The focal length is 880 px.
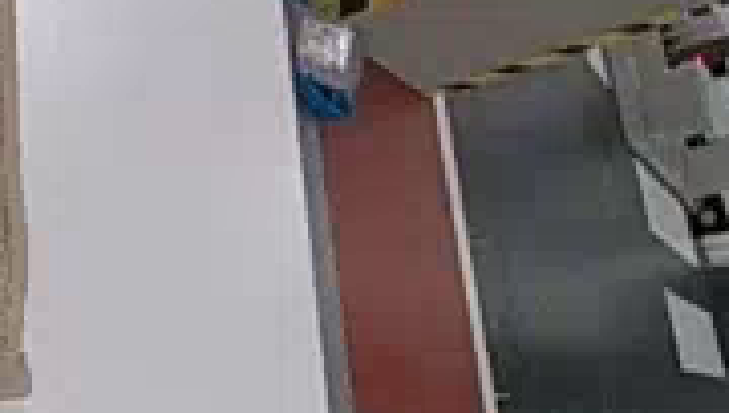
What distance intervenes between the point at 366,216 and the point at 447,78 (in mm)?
649

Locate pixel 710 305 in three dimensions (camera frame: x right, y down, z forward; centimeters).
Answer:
(293.9, 84.6, 798.6)

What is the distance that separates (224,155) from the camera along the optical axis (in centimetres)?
38.2

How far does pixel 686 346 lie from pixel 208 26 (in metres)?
6.602

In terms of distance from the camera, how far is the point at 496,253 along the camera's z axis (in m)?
3.392

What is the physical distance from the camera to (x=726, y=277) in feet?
30.785

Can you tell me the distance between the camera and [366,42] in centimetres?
255.7

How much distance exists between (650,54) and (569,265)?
325.2cm

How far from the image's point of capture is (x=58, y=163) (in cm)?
29.2

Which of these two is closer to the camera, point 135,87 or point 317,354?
point 135,87

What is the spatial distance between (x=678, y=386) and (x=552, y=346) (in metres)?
2.472

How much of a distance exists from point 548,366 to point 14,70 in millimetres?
3515

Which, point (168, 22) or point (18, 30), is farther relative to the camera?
point (168, 22)

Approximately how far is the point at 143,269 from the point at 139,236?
1.2cm

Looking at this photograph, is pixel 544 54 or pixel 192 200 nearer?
pixel 192 200

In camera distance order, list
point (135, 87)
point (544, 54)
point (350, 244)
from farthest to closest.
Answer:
point (544, 54) > point (350, 244) > point (135, 87)

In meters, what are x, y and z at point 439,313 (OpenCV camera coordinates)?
(0.221, 0.330, 2.778)

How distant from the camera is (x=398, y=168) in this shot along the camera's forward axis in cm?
276.2

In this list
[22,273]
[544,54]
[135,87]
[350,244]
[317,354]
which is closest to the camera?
[22,273]

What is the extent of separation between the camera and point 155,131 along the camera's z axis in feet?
1.130

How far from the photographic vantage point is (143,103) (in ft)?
1.122

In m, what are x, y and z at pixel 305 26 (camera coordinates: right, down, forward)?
(-0.149, -0.443, 2.148)

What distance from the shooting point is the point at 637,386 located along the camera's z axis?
16.012 feet
